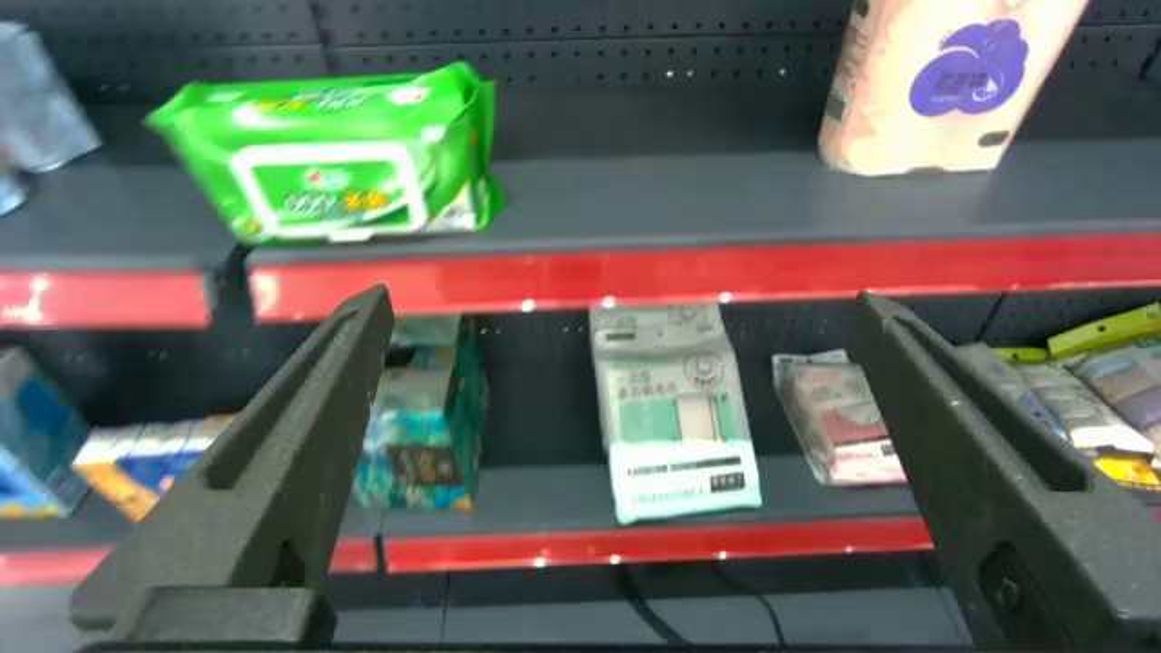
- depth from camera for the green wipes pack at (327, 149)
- 40.0 centimeters, roughly.
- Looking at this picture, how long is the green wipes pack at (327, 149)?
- Looks like 21.1 centimeters.
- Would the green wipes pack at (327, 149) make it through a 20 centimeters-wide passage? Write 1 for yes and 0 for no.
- 1
